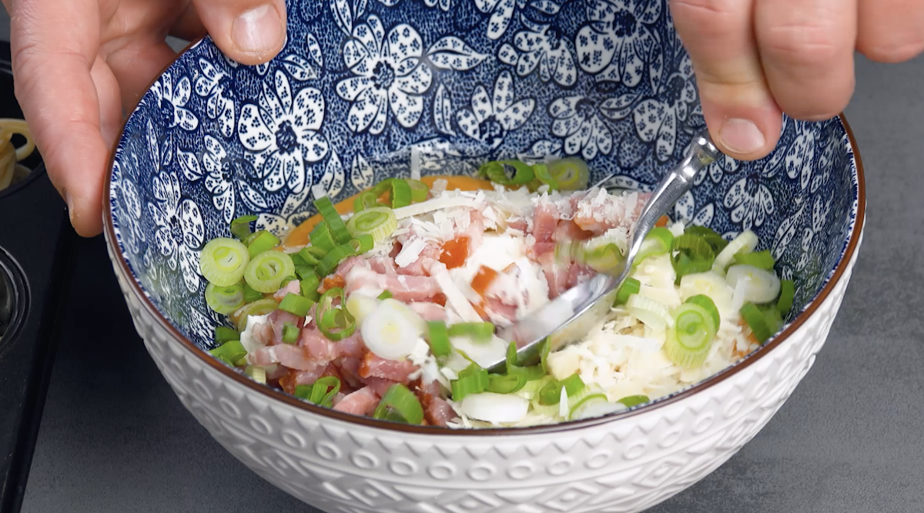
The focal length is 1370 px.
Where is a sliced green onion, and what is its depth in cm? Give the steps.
Position in the image: (690, 336)
Edge pixels: (682, 367), (698, 305)
Span in pixels = sqrt((698 - 682)^2 + (367 - 305)^2) = 64 px
Physical span: about 1.7 cm
Depth = focal length * physical span / span in pixels = 1370 * 1.7 / 64 = 36.4 cm
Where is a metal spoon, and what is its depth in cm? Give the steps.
Position in the image: (602, 287)
Edge pixels: (503, 370), (713, 145)
Span in pixels = sqrt((713 - 503)^2 + (370 - 145)^2) = 308 px
Physical span: about 8.5 cm
Depth = focal length * physical span / span in pixels = 1370 * 8.5 / 308 = 37.8 cm
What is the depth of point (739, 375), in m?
0.313
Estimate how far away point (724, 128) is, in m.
0.344
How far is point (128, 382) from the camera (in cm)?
41.1
